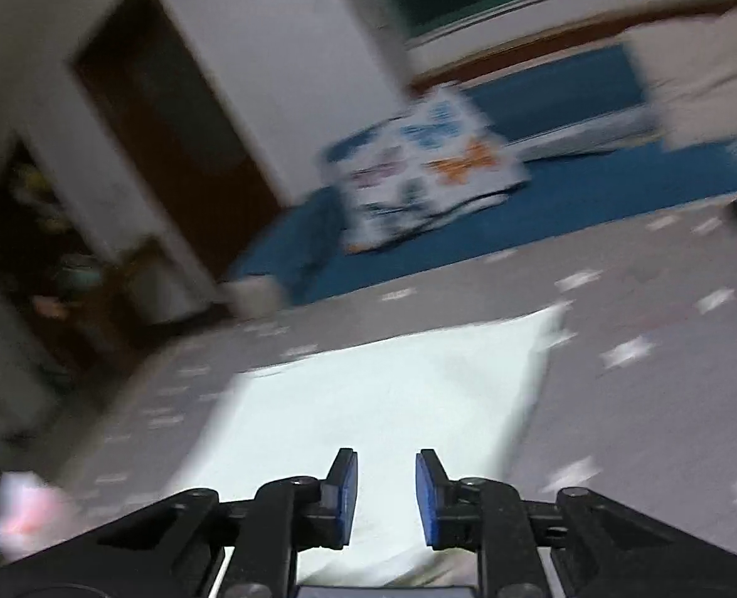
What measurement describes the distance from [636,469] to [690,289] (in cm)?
19.2

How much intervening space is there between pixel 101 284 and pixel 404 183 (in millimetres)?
1864

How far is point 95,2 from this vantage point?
76.22 inches

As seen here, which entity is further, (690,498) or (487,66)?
(487,66)

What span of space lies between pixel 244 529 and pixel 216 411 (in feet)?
1.811

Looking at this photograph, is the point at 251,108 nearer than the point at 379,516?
No

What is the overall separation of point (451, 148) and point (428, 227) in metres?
0.304

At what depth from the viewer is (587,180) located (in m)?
1.388

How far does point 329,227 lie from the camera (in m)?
1.954

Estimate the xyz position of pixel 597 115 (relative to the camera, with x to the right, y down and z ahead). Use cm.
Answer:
(85.6, -72.1, 152.2)

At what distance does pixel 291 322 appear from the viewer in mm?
693

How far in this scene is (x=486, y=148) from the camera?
1559mm

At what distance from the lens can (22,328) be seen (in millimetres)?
3867

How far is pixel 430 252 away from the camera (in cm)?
147.6

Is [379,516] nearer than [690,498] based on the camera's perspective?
No

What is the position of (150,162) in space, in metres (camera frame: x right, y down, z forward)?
(-1.349, -0.875, 2.580)

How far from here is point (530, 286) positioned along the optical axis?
18.32 inches

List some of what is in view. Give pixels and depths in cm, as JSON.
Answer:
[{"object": "garment", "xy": [384, 396], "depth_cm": 43.2}]
